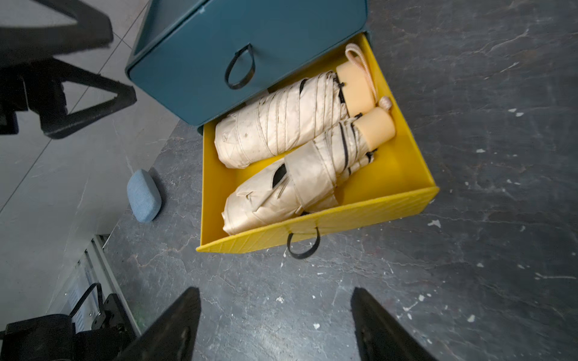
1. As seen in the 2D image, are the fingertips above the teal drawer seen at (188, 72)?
No
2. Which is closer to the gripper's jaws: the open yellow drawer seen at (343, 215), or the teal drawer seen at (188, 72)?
The open yellow drawer
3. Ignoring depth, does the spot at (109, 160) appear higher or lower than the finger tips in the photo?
Higher
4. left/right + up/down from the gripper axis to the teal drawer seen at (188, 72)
7.8 cm left, 8.8 cm up
